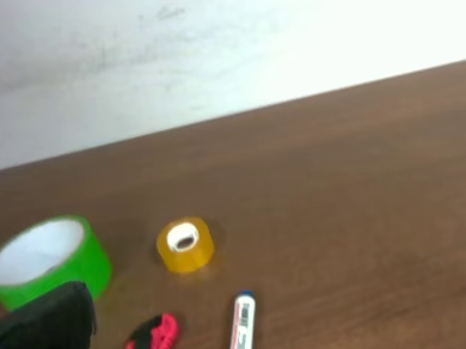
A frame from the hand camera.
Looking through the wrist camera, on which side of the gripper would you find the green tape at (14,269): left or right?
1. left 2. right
1
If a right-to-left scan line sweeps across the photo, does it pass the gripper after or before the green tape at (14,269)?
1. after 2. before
2
